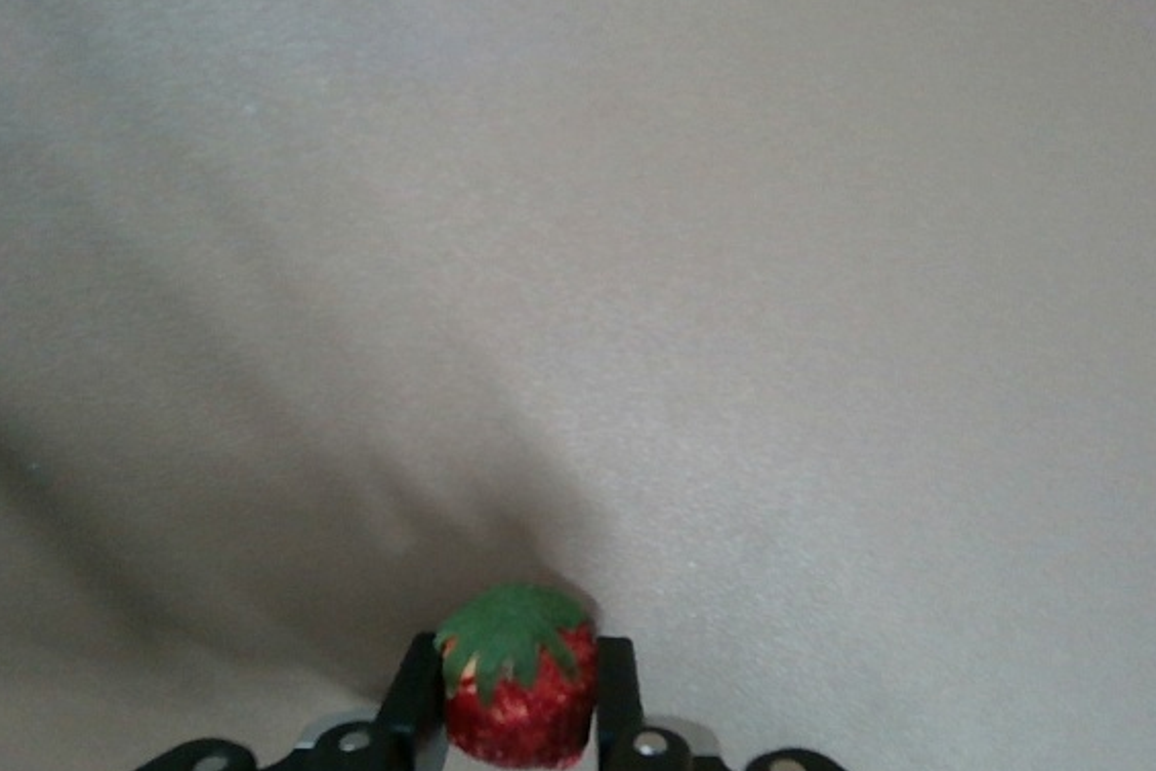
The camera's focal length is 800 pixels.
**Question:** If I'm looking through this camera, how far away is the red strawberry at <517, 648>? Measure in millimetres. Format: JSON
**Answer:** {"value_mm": 137}

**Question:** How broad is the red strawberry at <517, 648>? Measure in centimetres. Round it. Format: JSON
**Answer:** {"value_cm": 3}

